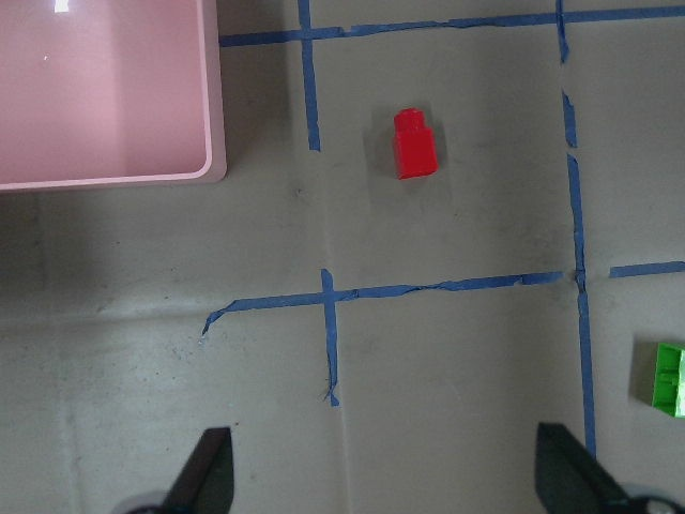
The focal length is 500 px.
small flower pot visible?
no

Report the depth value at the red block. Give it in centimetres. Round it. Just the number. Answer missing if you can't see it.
43

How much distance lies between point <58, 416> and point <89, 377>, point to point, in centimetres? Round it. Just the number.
5

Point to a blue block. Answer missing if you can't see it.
missing

